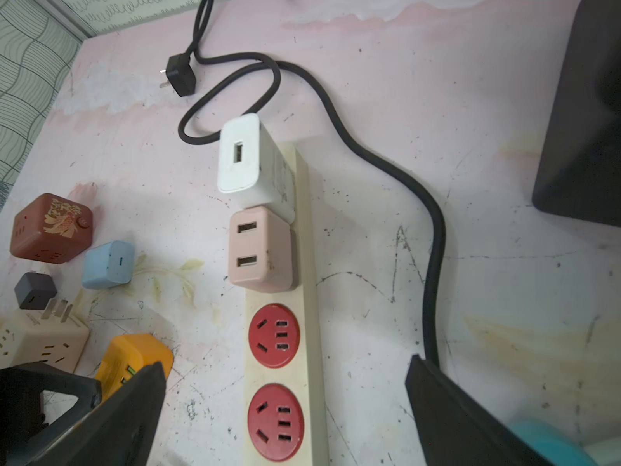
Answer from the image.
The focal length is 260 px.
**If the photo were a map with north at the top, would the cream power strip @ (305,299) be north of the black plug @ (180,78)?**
no

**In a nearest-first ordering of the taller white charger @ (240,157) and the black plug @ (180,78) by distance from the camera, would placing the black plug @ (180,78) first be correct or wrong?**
wrong

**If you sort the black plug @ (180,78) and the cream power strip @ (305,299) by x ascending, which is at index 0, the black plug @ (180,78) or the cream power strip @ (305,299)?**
the black plug

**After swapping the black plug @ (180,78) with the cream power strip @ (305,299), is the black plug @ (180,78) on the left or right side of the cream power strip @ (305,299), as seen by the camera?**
right

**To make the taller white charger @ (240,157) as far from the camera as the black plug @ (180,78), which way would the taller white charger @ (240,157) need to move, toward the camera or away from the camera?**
away from the camera

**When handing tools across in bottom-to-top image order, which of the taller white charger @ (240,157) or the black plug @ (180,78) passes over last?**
the black plug

